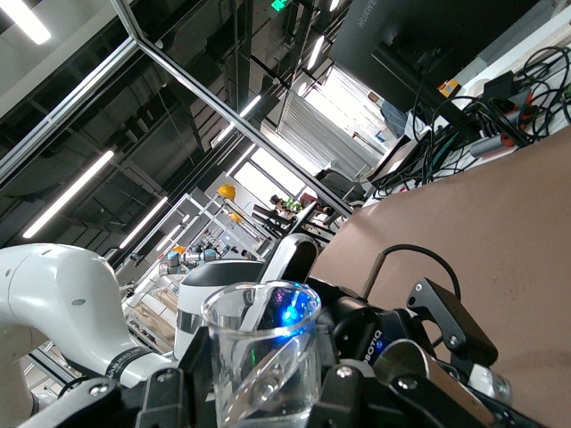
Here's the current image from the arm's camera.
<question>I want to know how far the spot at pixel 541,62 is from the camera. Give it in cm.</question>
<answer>Around 76.2 cm.</answer>
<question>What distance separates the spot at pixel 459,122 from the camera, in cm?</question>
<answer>Somewhere near 83.8 cm.</answer>
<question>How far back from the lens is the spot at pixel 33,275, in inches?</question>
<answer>17.0 in from the camera.</answer>
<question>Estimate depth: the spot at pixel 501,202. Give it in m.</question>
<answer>The spot at pixel 501,202 sits about 0.504 m away.</answer>
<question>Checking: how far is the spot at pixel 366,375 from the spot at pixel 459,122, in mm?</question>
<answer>That's roughly 854 mm.</answer>
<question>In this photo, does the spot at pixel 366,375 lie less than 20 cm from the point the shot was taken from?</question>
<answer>yes</answer>
